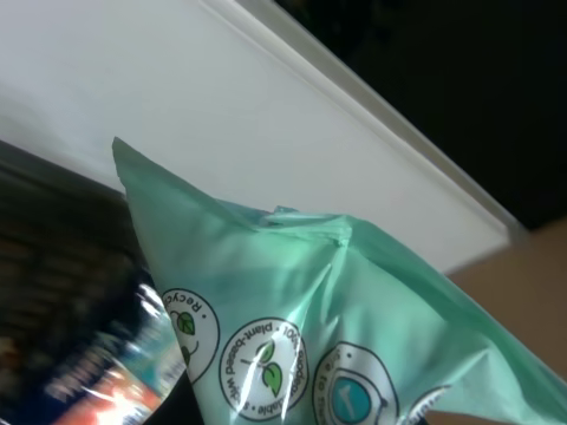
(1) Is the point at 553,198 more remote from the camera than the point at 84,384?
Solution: yes
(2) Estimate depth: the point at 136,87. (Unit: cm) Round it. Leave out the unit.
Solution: 38
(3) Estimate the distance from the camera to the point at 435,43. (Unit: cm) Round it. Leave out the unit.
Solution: 44
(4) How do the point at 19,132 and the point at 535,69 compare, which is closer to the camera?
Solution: point at 19,132
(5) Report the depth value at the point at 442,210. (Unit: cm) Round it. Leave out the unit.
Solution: 70
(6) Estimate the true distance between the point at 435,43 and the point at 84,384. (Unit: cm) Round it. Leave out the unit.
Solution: 47
